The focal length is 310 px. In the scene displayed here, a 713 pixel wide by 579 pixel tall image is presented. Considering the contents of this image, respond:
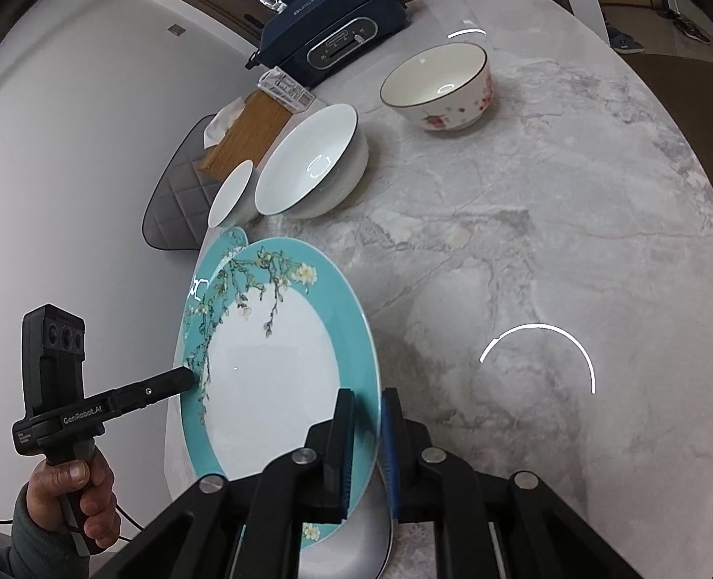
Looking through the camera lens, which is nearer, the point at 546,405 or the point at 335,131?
the point at 546,405

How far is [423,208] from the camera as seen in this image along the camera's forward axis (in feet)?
0.844

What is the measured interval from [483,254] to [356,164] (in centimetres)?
16.0

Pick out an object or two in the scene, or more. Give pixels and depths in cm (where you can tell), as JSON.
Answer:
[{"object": "floral bowl", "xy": [437, 91]}, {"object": "grey quilted chair", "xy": [179, 195], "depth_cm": 83.5}, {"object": "matching teal plate", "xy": [229, 242], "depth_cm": 44.1}, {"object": "white plate", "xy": [348, 562], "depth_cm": 17.6}, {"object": "dark blue appliance", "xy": [333, 31]}, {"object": "wooden tissue box", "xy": [244, 130], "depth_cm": 52.3}]

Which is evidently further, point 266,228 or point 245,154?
point 245,154

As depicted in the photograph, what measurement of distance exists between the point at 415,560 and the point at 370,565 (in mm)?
41

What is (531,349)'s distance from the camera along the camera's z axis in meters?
0.164

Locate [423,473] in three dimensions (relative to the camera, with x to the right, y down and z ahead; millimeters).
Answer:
(17, 47, 66)

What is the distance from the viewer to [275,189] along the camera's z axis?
363 mm

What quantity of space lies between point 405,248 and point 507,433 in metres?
0.166

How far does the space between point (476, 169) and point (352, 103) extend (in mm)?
289

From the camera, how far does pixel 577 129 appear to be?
0.598 ft

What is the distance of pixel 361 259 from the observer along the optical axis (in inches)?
11.19

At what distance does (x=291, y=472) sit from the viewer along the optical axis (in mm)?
64

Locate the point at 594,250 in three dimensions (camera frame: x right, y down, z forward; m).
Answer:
(0.157, -0.030, 0.155)

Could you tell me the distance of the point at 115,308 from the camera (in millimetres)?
770

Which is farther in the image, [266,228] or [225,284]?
[266,228]

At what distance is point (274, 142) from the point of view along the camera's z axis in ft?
1.851
